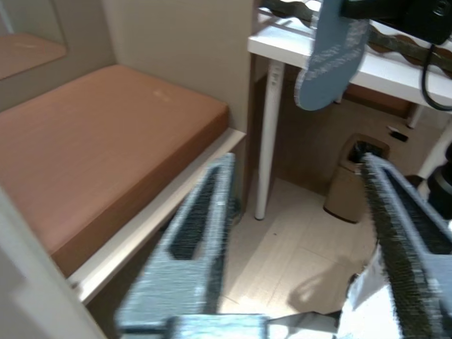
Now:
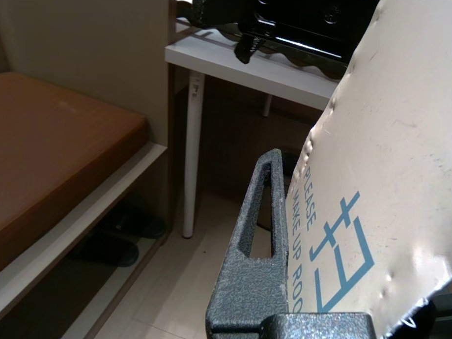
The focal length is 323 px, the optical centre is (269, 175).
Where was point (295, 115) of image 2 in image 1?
[369, 102]
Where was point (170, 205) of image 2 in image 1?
[245, 187]
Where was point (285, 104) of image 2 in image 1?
[359, 90]
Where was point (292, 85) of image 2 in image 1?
[372, 72]
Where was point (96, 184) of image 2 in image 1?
[184, 166]
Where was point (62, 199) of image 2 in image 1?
[157, 178]
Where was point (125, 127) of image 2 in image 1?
[209, 114]
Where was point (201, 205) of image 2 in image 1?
[273, 189]
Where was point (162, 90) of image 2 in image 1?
[244, 79]
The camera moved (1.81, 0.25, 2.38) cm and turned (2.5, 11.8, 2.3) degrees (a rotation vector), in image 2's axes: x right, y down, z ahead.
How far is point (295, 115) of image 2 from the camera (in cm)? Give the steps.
Same point in image 1: (369, 102)
Lens distortion: small
With the camera's turn undone = (369, 102) rotated by (-2.5, -11.8, -2.3) degrees = (296, 117)
Shift in y = 117 - 115 = 2 px, too small to triangulate
Depth ~ 217.3 cm
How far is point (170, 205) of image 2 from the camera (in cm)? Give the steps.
Same point in image 1: (245, 187)
Lens distortion: small
With the camera's turn undone = (245, 187) rotated by (-2.5, -11.8, -2.3) degrees = (177, 204)
Shift in x = 177 - 170 = 7 px, too small to triangulate
Depth ~ 112.0 cm
